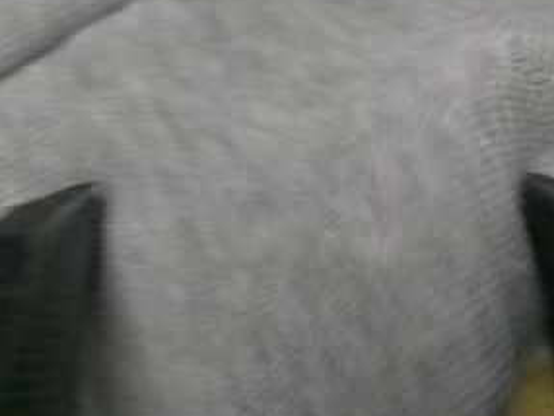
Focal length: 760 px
So how far away from us is the surface at (x=88, y=47) in this picture? A rough figure will do. approximately 11 cm
Is the surface at (x=8, y=325) farther from the camera than the surface at (x=207, y=146)? no
i need the depth for the surface at (x=510, y=115)
A rough figure will do. approximately 10 cm
Give the depth of the surface at (x=278, y=284) relative to the camera. A rough figure will do. approximately 10 cm
Tell me the distance from the camera to the surface at (x=399, y=277). A rough figure will do. approximately 9 cm
How far does the camera sit from the surface at (x=413, y=348)? A rough figure will do. approximately 9 cm
Any idea how far the surface at (x=88, y=47) is from the surface at (x=278, y=284)? A rough figure will do. approximately 5 cm
